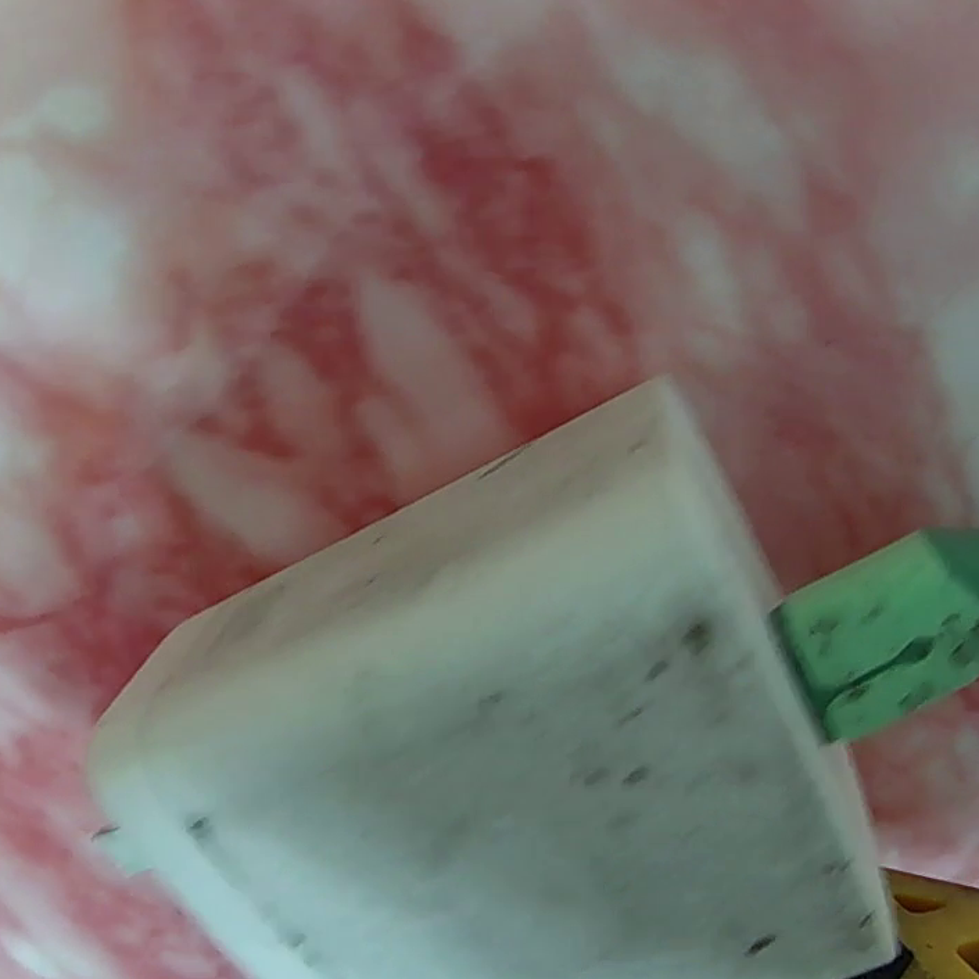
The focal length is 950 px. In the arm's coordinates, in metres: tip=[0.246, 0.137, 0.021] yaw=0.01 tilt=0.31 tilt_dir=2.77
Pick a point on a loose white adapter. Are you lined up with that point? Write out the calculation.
Loose white adapter: at (513, 759)
Where the gripper would land: (328, 906)
Offset right in the image ≈ 0.018 m
Offset up in the image ≈ 0.036 m
Image right, in the arm's axes = (cos(yaw), sin(yaw)) = (cos(0.01), sin(0.01)) = (1.000, 0.010)
Image up, in the arm's axes = (-sin(yaw), cos(yaw)) = (-0.010, 1.000)
Move = offset right × image right + offset up × image up = 0.018 × (1.000, 0.010) + 0.036 × (-0.010, 1.000) = (0.018, 0.036) m
New position = tip + move = (0.246, 0.137) + (0.018, 0.036) = (0.264, 0.173) m
Length of the move = √(0.018² + 0.036²) = 0.040 m
Lined up (within 0.02 m)? 0.040 ≥ 0.02, so no
